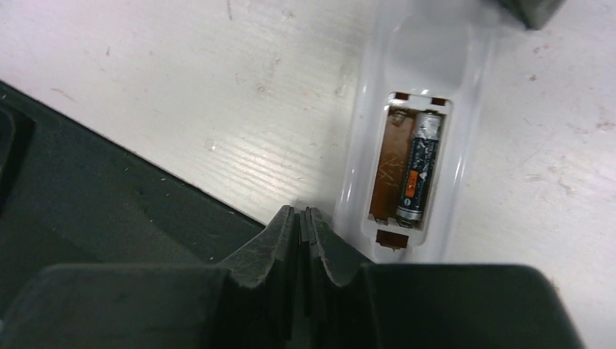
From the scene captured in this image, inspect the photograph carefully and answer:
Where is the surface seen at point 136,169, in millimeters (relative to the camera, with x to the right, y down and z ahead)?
(-91, -2, 167)

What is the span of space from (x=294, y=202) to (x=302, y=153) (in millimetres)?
24

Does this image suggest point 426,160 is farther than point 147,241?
No

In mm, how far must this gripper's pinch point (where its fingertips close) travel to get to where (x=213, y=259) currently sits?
54

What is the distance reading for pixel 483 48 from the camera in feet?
0.431

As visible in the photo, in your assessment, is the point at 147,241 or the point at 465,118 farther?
the point at 147,241

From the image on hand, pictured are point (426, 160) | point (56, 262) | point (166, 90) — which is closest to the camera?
point (426, 160)

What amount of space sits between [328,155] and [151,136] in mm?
93

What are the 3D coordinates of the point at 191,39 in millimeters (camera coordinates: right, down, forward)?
(-56, -66, 155)

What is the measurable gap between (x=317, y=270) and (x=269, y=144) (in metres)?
0.081

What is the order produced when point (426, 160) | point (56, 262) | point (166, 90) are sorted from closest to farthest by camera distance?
point (426, 160) → point (166, 90) → point (56, 262)

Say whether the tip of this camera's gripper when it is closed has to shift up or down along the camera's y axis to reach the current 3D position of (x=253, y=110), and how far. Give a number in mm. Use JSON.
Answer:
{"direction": "up", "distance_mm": 49}

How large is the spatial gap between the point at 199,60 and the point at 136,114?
0.045 metres

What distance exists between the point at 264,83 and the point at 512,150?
0.373 feet

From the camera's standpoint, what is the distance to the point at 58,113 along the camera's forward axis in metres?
0.173

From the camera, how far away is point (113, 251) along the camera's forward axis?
17.3cm

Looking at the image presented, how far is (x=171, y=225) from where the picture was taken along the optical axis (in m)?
0.166

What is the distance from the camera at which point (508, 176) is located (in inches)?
5.29

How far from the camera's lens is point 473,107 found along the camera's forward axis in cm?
13.4

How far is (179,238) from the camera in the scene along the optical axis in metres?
0.166

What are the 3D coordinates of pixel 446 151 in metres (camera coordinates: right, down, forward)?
(0.062, -0.010, 0.138)

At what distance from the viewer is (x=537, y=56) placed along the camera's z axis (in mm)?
128

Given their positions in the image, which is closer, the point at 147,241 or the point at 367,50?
the point at 367,50

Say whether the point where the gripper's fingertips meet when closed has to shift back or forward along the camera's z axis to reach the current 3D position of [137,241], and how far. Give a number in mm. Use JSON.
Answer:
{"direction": "forward", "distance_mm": 21}

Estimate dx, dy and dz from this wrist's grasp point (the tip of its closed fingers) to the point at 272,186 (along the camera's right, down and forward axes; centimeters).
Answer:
(-1.3, -1.2, 0.5)

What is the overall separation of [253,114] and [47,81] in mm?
121

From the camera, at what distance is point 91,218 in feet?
0.572
